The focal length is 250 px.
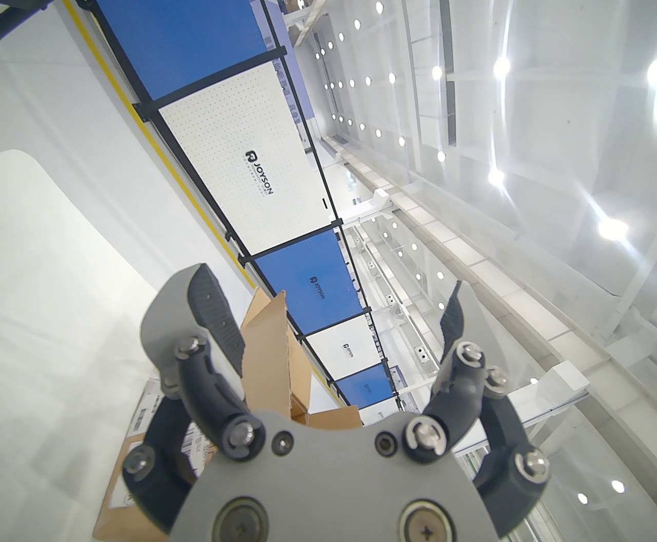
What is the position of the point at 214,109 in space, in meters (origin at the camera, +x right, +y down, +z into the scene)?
(-0.948, -1.270, 1.866)

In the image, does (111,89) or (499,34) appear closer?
(111,89)

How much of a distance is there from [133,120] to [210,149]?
0.537 m

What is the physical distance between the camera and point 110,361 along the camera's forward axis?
1.117 feet

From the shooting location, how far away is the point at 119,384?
1.118ft

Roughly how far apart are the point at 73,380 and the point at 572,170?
6.588m

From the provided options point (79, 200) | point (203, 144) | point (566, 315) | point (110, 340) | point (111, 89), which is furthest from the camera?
point (566, 315)

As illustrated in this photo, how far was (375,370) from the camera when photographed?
4.433 meters

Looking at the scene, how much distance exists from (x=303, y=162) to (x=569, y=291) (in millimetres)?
6320

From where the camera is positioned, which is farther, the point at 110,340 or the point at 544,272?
the point at 544,272

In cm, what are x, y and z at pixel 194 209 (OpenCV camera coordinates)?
(-121.3, -53.0, 207.3)

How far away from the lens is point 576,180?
14.111 feet

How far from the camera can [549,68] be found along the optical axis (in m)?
3.924

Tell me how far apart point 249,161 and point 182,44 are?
0.884 metres

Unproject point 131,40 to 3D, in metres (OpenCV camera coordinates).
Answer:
(-1.412, -1.592, 1.519)

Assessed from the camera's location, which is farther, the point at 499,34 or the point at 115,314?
the point at 499,34

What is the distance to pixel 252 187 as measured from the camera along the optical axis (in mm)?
2250

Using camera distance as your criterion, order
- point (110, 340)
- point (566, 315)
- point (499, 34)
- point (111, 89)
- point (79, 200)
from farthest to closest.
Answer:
point (566, 315) > point (499, 34) > point (111, 89) > point (79, 200) > point (110, 340)

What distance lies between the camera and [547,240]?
5.262 meters

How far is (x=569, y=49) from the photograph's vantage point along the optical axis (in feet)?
11.459

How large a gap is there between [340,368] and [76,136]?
13.442ft

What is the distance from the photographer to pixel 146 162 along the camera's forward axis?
1.646 m

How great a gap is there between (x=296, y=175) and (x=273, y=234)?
65.1 cm
